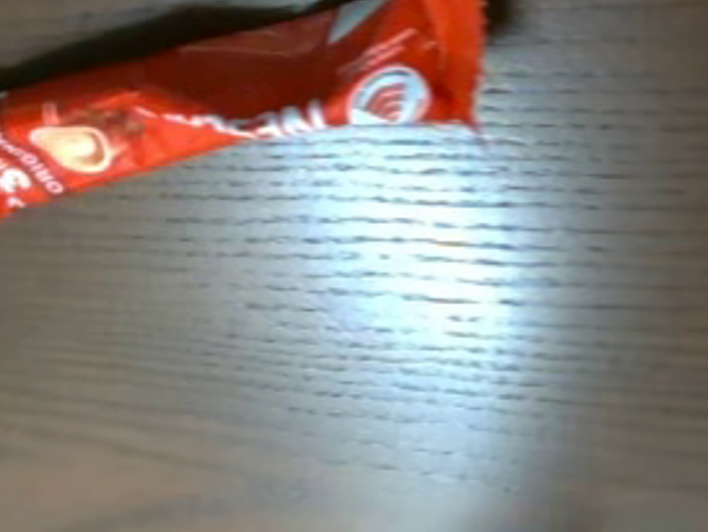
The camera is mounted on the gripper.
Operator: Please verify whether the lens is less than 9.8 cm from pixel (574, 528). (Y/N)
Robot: N
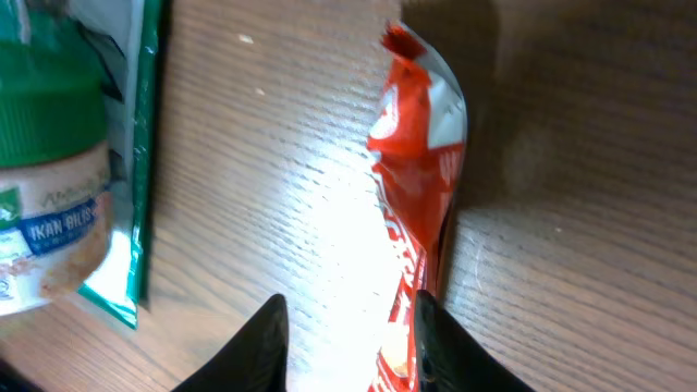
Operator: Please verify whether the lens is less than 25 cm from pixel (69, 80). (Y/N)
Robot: Y
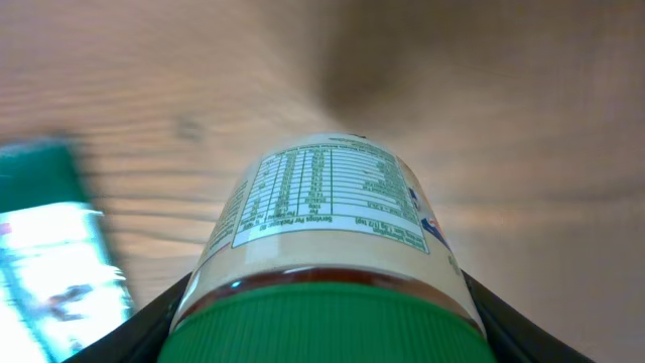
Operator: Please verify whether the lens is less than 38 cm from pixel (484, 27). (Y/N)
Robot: Y
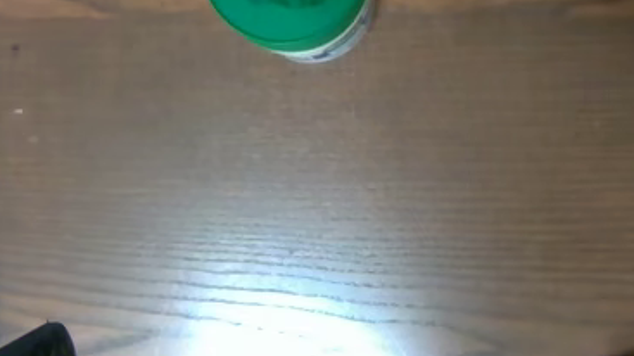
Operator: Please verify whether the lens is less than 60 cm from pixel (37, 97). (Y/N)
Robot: Y
